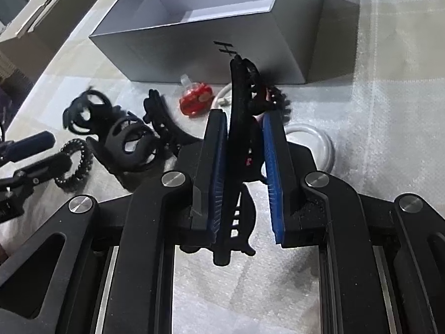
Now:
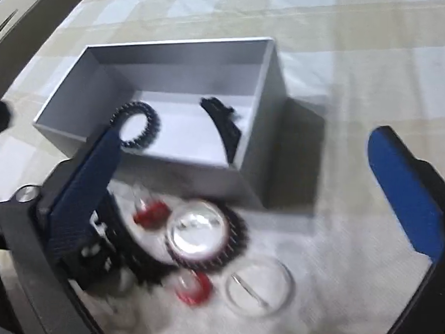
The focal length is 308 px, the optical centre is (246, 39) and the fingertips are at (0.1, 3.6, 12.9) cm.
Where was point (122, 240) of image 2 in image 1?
[168, 131]
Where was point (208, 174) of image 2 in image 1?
[247, 35]
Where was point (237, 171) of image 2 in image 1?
[269, 12]
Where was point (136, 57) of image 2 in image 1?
out of view
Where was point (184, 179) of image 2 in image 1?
[226, 49]
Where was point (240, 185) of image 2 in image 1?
[277, 41]
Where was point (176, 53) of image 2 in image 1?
out of view
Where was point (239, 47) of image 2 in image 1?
out of view
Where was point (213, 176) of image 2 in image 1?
[251, 36]
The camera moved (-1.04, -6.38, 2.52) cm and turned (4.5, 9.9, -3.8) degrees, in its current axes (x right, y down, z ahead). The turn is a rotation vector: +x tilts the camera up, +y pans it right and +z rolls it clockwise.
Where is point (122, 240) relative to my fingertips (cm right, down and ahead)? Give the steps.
In image 1: (168, 131)
Lens distortion: too large to triangulate
Depth ≈ 16.4 cm
Right of the camera ≈ -8.4 cm
Down from the camera ≈ 13.6 cm
From the fingertips = (right, down, depth) − fingertips = (-8.4, 13.6, 16.4) − (0.1, 3.6, 12.9) = (-8.5, 10.0, 3.5) cm
Between the fingers? no
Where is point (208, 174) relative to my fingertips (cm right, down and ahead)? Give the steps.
In image 1: (247, 35)
Lens distortion: too large to triangulate
Depth ≈ 15.1 cm
Right of the camera ≈ -2.0 cm
Down from the camera ≈ 7.2 cm
From the fingertips = (right, down, depth) − fingertips = (-2.0, 7.2, 15.1) − (0.1, 3.6, 12.9) = (-2.1, 3.6, 2.2) cm
Between the fingers? no
